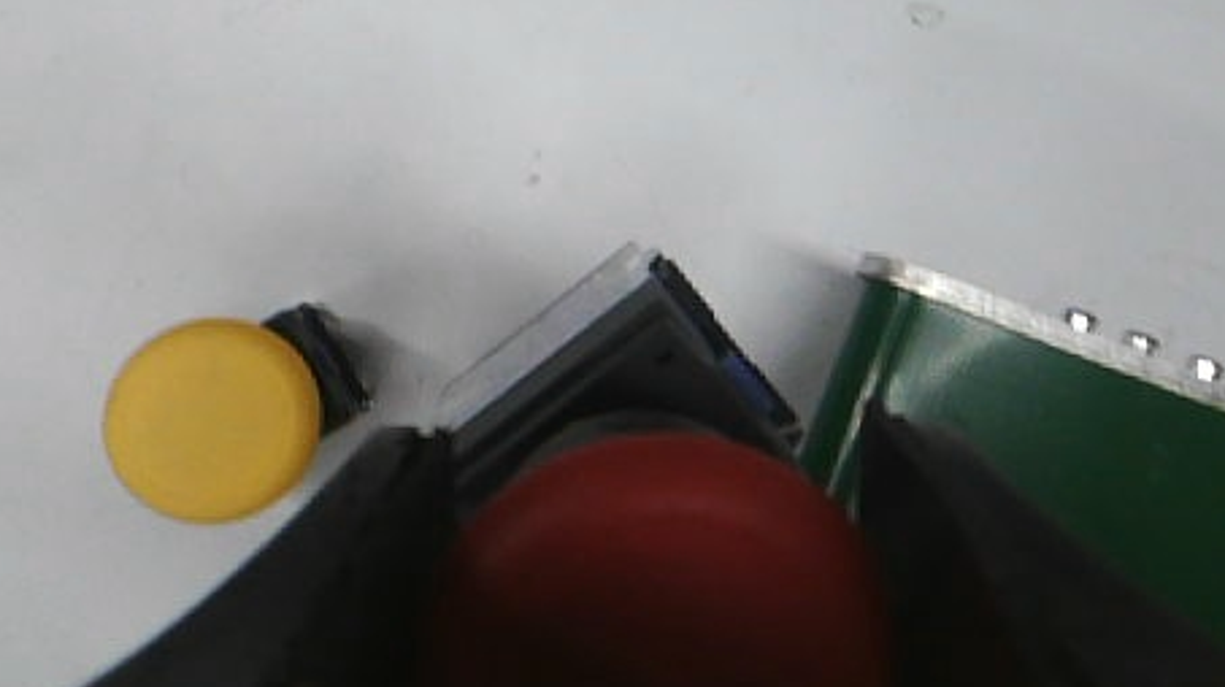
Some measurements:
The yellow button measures 4 cm across.
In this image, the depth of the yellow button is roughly 24 cm.
